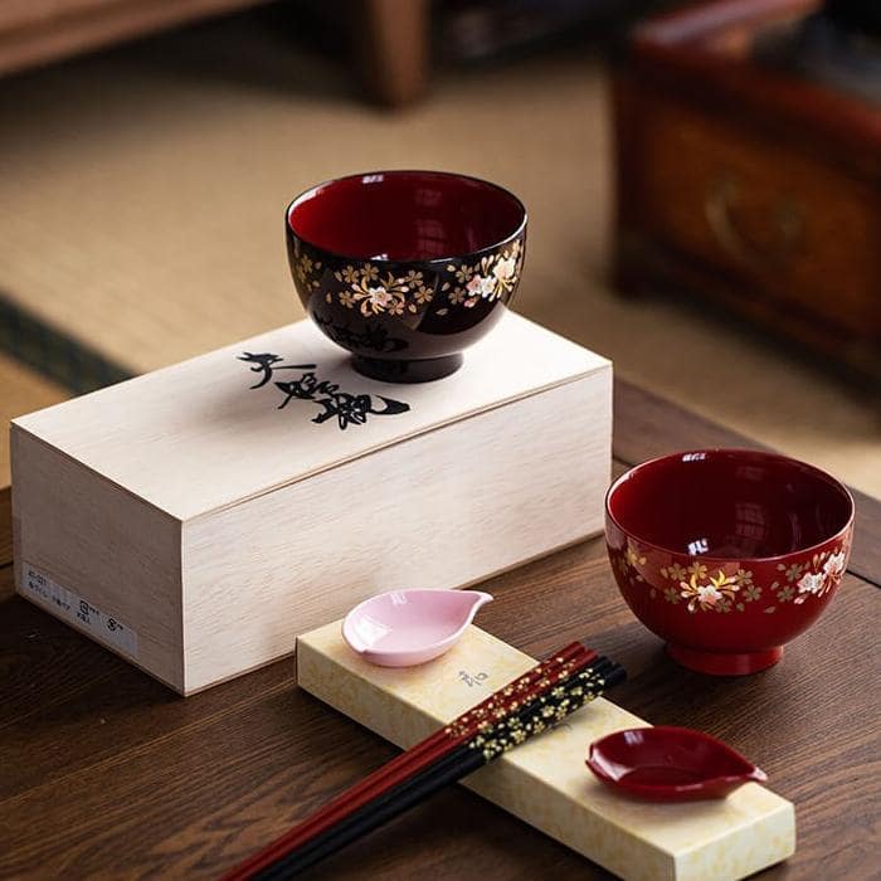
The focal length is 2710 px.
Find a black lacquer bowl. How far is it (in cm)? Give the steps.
Location: (405, 267)
Edges: (292, 267), (521, 264)
Apparent size = sqrt((521 - 292)^2 + (267 - 264)^2) = 229 px
Real size ≈ 10.7 cm
Distance = focal length * real size / apparent size = 2710 * 10.7 / 229 = 126.6 cm
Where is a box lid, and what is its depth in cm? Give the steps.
Location: (286, 414)
Edges: (14, 424), (603, 359)
Apparent size = sqrt((603 - 14)^2 + (424 - 359)^2) = 593 px
Real size ≈ 27.4 cm
Distance = focal length * real size / apparent size = 2710 * 27.4 / 593 = 125.2 cm
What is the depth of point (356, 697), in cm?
118.5
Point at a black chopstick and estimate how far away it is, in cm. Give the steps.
Location: (452, 767)
Edges: (258, 880), (618, 666)
Apparent size = sqrt((618 - 258)^2 + (880 - 666)^2) = 419 px
Real size ≈ 17.3 cm
Distance = focal length * real size / apparent size = 2710 * 17.3 / 419 = 111.9 cm
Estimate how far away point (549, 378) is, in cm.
129.1
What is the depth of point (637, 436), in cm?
143.0
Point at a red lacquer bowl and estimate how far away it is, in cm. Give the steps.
Location: (726, 553)
Edges: (608, 550), (847, 555)
Apparent size = sqrt((847 - 608)^2 + (555 - 550)^2) = 239 px
Real size ≈ 10.7 cm
Distance = focal length * real size / apparent size = 2710 * 10.7 / 239 = 121.3 cm
